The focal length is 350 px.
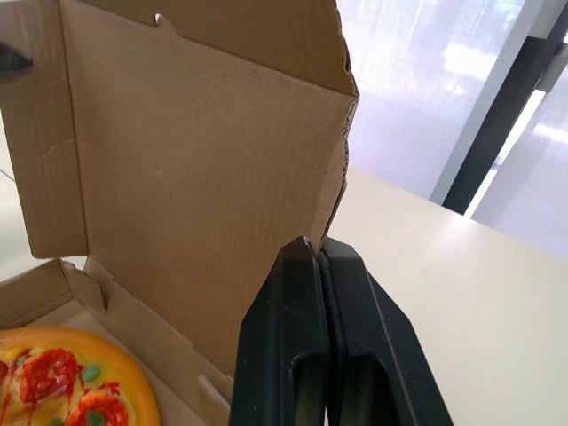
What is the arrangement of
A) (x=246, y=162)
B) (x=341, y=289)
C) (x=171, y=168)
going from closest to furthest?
(x=341, y=289), (x=246, y=162), (x=171, y=168)

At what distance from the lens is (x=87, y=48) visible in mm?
183

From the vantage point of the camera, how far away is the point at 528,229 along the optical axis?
71.3 centimetres

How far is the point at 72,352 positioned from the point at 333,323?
225 millimetres

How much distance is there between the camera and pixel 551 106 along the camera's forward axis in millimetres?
615

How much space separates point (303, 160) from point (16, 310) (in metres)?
0.244

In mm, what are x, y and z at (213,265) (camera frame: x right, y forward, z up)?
(-37, 179, -26)

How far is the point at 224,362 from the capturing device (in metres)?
0.198

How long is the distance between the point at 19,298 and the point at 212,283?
0.527 ft

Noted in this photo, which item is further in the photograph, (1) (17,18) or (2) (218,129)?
(1) (17,18)

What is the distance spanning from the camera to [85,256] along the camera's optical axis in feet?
0.915

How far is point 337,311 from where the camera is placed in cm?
6.5

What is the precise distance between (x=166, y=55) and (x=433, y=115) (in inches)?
26.53

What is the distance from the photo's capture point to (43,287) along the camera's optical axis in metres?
0.248

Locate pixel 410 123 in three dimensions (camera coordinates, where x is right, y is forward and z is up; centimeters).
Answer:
(27.0, 73.8, 19.6)

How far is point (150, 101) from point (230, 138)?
0.181 feet

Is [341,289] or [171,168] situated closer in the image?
[341,289]

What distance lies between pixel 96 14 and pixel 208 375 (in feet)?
0.683

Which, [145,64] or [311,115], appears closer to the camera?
[311,115]

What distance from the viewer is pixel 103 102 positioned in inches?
7.54

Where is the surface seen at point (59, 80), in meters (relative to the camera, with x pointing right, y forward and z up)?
(-0.132, 0.200, 0.079)

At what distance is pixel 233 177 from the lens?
0.492 feet

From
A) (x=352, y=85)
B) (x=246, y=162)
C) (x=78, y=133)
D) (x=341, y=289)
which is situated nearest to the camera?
(x=341, y=289)
